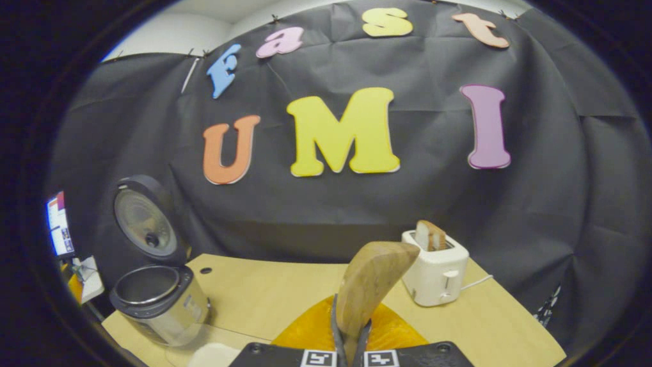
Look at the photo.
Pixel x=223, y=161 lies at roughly 86.4 centimetres from the camera.
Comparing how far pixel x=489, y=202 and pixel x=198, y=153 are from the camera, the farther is pixel x=198, y=153.
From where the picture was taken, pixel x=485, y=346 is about 19.1 centimetres away.
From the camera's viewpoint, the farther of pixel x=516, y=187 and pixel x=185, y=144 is pixel x=185, y=144.
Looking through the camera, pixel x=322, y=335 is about 7.7 centimetres away.
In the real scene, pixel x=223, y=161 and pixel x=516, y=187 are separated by 112.7 centimetres, point to point.
